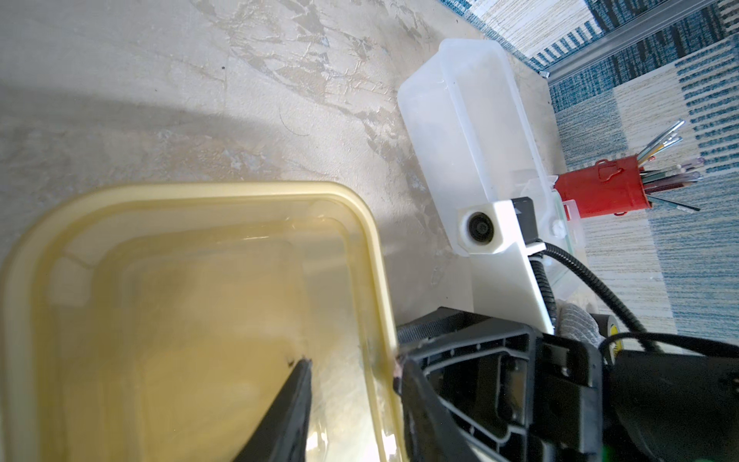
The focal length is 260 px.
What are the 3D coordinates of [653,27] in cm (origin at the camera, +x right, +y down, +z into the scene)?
(58.0, -35.8, 50.4)

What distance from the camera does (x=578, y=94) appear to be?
0.604m

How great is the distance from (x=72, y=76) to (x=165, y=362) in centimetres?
12.9

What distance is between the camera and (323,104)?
196 mm

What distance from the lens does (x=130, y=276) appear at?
0.393ft

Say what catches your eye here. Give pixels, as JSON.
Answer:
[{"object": "clear lunch box", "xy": [460, 132]}]

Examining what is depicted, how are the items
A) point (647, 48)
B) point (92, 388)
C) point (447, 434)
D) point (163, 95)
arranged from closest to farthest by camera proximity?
point (447, 434), point (92, 388), point (163, 95), point (647, 48)

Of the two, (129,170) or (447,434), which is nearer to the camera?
(447,434)

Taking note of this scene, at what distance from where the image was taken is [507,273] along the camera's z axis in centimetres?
14.8

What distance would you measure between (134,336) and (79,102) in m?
0.102

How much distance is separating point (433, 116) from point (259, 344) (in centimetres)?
21.6

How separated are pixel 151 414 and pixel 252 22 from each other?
0.695 feet

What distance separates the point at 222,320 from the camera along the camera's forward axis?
0.136m

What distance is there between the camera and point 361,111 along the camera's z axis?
0.219 meters

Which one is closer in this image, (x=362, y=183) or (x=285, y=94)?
(x=285, y=94)

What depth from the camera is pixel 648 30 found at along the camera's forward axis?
51.0 cm

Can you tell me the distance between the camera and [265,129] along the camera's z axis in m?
0.165

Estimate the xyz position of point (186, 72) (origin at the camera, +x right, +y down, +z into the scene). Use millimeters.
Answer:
(-94, -78, 142)
